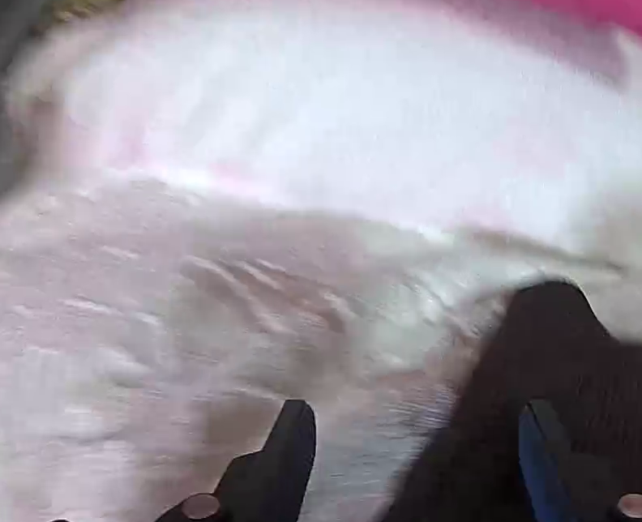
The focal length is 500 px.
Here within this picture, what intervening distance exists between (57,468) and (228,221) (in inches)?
6.30

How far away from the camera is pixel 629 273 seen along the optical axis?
22.8 centimetres

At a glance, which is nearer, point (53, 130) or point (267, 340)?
point (267, 340)

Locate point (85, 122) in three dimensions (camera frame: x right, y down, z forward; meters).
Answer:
(-0.177, -0.101, 0.331)

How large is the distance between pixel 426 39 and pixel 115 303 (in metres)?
0.22

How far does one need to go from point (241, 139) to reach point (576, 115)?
194mm

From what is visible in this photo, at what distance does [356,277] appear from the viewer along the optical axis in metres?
0.24

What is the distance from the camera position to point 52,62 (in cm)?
31.0

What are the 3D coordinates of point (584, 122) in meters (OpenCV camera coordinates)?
(0.144, -0.080, 0.244)

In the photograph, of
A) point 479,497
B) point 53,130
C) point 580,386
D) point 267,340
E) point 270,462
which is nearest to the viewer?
point 270,462

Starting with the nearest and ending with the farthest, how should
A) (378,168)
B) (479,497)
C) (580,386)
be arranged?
(479,497) < (580,386) < (378,168)

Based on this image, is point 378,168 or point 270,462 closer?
point 270,462

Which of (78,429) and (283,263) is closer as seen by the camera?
(78,429)

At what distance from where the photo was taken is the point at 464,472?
0.479ft

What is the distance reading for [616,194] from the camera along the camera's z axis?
0.793ft

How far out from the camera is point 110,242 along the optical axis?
0.28 meters

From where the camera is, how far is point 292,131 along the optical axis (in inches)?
11.03

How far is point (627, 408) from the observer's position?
161 millimetres

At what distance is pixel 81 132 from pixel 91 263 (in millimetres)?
125

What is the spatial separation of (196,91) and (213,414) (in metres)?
0.20

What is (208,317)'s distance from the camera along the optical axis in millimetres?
230

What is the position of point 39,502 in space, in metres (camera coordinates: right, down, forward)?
(-0.128, 0.099, 0.173)

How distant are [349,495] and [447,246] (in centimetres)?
13.5
